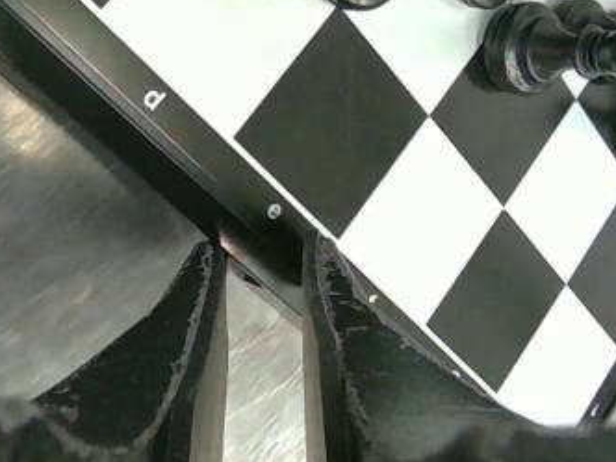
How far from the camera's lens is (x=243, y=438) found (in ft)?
0.568

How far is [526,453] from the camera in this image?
0.034 m

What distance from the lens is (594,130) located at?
0.640 ft

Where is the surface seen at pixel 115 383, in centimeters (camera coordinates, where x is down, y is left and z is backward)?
(1.5, 2.0, -8.3)

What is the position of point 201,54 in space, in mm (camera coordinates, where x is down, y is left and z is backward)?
(-30, 18, -135)

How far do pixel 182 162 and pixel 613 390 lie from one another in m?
0.144

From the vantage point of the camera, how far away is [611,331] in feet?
0.704

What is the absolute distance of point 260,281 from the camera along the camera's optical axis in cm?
15.6

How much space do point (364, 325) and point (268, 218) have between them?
0.168 ft

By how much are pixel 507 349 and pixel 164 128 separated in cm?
10.3

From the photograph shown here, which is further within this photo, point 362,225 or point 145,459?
point 362,225

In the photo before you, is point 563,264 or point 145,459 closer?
point 145,459

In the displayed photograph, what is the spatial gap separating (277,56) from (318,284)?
48 millimetres

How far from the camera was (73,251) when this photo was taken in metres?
0.143

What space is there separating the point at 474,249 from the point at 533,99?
37mm

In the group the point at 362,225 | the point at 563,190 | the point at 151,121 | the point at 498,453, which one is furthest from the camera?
the point at 563,190

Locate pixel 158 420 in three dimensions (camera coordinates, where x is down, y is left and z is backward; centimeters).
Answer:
(1.6, 1.3, -7.1)

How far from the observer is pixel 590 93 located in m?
0.193

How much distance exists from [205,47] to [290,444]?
92 mm

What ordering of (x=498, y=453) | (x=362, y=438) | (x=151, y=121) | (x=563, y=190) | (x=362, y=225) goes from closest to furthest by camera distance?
(x=498, y=453), (x=362, y=438), (x=151, y=121), (x=362, y=225), (x=563, y=190)

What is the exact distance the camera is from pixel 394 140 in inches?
6.35

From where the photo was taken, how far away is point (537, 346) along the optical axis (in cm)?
19.9

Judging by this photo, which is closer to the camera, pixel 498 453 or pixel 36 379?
pixel 498 453
